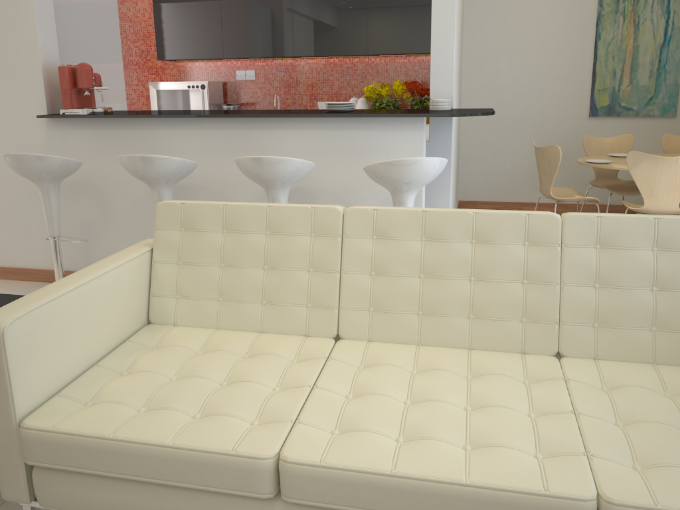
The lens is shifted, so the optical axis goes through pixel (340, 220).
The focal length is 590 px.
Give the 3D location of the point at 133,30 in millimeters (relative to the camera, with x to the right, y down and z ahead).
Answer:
(-2467, -2274, 7034)

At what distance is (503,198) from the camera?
6523 mm

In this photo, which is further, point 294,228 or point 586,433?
point 294,228

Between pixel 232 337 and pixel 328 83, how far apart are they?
4872mm

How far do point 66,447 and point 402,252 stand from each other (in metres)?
1.24

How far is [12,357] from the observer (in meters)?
1.68

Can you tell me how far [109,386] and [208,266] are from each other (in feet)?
1.98

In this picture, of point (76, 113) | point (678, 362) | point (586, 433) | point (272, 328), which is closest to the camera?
point (586, 433)

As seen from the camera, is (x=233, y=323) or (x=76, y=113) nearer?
(x=233, y=323)

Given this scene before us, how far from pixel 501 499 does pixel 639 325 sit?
0.92 m

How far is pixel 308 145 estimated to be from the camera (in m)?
3.66

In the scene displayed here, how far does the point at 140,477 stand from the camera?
1.62m

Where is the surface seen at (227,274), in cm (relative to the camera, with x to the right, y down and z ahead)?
(-44, 21, 231)

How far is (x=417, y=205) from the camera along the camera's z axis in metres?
3.59

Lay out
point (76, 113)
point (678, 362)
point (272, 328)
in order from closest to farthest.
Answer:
point (678, 362) → point (272, 328) → point (76, 113)

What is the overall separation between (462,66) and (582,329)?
4769mm

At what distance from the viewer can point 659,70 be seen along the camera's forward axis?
232 inches

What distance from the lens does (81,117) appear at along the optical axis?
3837mm

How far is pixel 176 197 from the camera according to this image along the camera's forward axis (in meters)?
3.94

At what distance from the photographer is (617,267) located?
2006 millimetres

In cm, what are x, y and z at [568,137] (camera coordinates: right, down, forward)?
(242, -88, 624)

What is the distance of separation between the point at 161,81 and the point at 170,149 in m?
3.60
